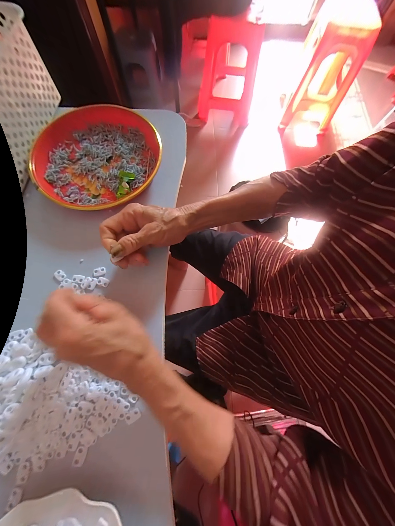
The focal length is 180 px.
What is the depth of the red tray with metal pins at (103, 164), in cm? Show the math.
Edge pixels: (28, 159), (161, 159)
True size ~ 23.6 cm
Apparent size = 161 - 28 = 133 px
Distance = focal length * true size / apparent size = 180 * 23.6 / 133 = 31.9 cm
